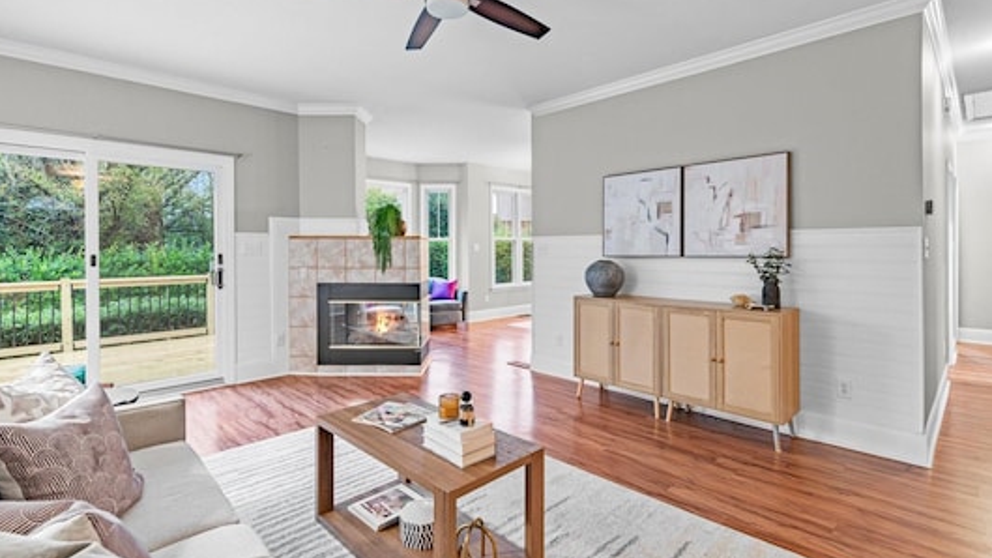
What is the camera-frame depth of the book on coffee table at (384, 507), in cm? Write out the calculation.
Edges: (360, 521), (415, 489)
Physical span across the view ≈ 27.7 cm
Span in pixels = √((415 - 360)² + (521 - 489)²) = 64 px
Focal length ≈ 520 px
Depth = focal length × physical span / span in pixels = 520 × 27.7 / 64 = 225.1 cm
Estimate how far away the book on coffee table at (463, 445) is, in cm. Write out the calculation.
Edges: (422, 439), (496, 445)
Physical span across the view ≈ 26.5 cm
Span in pixels = √((496 - 422)² + (445 - 439)²) = 74 px
Depth = focal length × physical span / span in pixels = 520 × 26.5 / 74 = 186.2 cm
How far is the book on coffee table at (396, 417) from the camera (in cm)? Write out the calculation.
Edges: (358, 414), (427, 419)
Physical span across the view ≈ 30.0 cm
Span in pixels = √((427 - 358)² + (419 - 414)²) = 69 px
Depth = focal length × physical span / span in pixels = 520 × 30.0 / 69 = 226.1 cm
